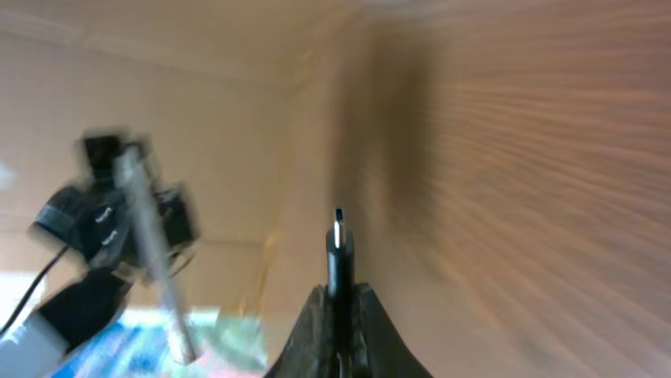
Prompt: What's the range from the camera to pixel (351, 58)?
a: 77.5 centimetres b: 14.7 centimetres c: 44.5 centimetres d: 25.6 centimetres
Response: c: 44.5 centimetres

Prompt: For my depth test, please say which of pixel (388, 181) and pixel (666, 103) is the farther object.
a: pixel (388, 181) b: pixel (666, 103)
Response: a: pixel (388, 181)

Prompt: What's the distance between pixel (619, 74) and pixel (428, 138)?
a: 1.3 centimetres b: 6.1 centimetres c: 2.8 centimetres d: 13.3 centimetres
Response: d: 13.3 centimetres

